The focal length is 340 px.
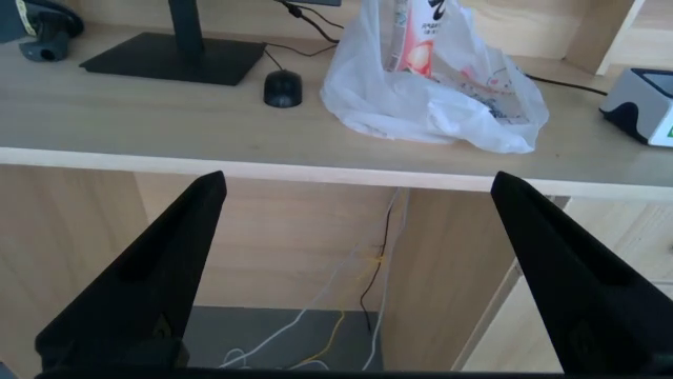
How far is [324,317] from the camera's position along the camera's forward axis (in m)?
1.279

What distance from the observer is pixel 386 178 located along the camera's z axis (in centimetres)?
35.7

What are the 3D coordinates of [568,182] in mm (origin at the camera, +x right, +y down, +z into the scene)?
(244, -18, 370)

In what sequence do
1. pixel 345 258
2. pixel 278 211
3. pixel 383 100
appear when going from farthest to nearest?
pixel 345 258 → pixel 278 211 → pixel 383 100

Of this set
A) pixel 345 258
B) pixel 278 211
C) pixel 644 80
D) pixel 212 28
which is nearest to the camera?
pixel 644 80

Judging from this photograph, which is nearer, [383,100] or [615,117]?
[383,100]

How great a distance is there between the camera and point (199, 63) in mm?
536

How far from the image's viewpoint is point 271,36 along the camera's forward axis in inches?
28.44

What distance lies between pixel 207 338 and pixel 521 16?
1293 millimetres

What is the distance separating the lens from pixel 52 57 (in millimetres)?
512

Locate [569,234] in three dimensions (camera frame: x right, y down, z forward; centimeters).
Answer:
(6.6, 1.0, 9.9)

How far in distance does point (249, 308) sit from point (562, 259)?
1312 millimetres

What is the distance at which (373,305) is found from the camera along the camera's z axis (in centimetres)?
129.1

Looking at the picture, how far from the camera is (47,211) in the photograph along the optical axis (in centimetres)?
64.3

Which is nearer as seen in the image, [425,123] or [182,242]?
[182,242]

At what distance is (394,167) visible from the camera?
0.359 m

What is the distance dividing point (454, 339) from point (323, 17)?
67.5cm

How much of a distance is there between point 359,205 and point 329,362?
1.820 ft

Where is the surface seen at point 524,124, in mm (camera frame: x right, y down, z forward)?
(216, -87, 405)

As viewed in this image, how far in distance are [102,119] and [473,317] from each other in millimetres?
596

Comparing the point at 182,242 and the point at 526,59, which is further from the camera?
the point at 526,59

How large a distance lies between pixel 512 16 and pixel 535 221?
2.623 feet

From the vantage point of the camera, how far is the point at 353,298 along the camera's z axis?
126.6 cm
